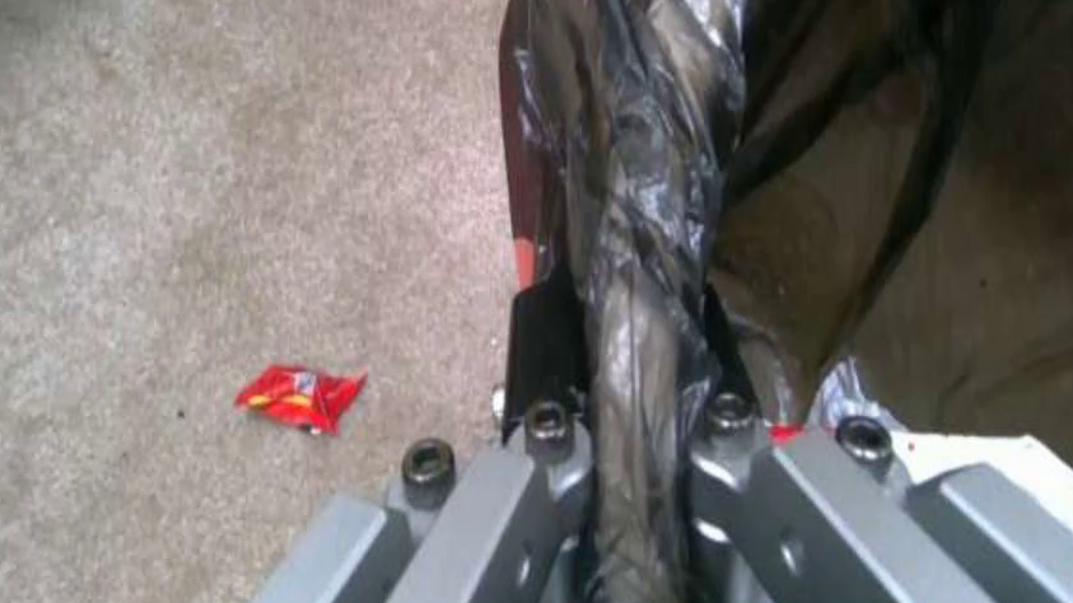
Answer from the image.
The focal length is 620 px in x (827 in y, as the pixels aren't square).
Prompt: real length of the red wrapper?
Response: Taking its longest dimension, the red wrapper measures about 7.6 cm.

